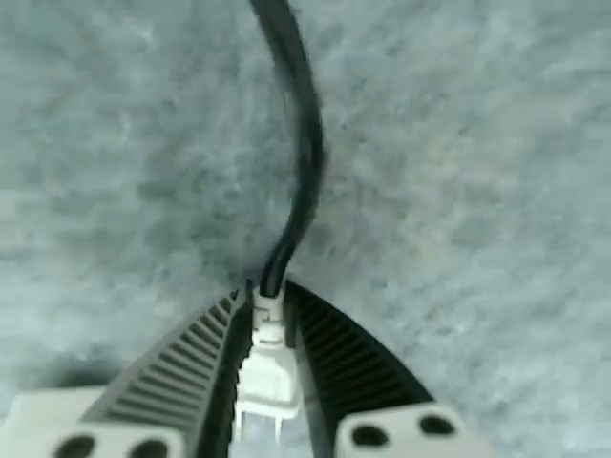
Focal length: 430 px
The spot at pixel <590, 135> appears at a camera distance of 0.112 metres.
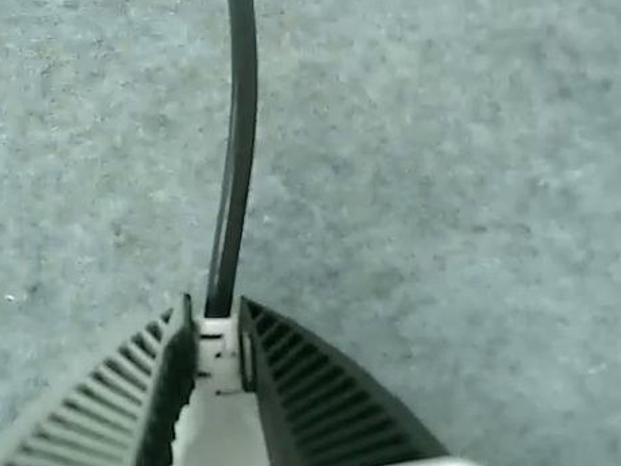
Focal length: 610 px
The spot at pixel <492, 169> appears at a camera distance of 0.188 metres.
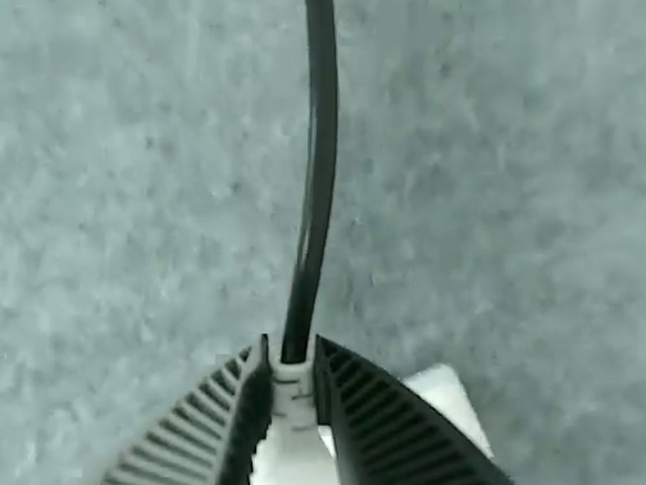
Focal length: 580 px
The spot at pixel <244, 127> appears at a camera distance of 0.180 metres.
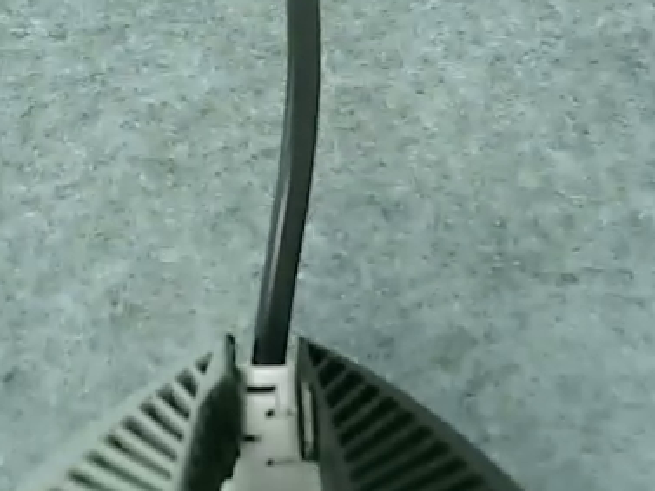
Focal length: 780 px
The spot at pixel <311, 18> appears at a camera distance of 0.140 metres.
